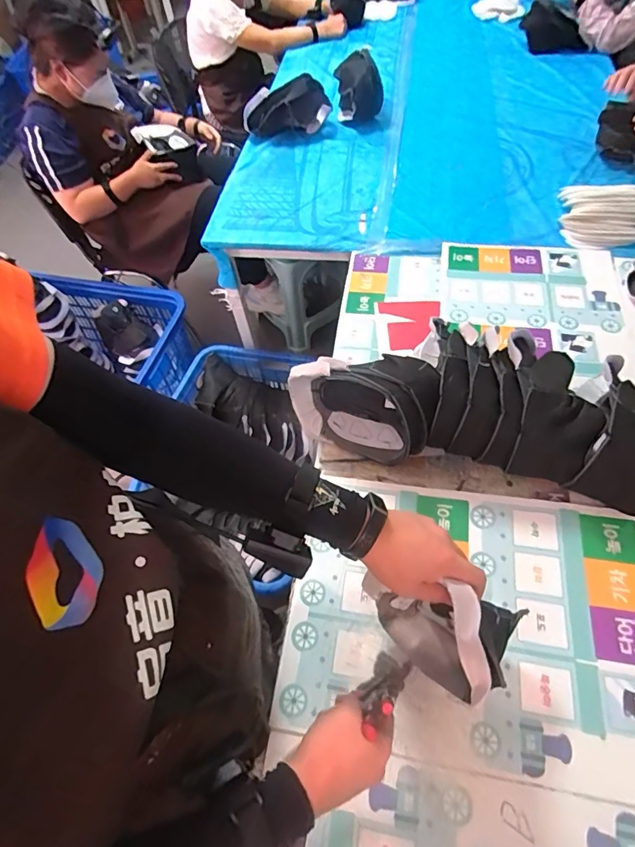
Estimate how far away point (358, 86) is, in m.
1.438
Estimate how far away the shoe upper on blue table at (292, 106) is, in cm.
145.0
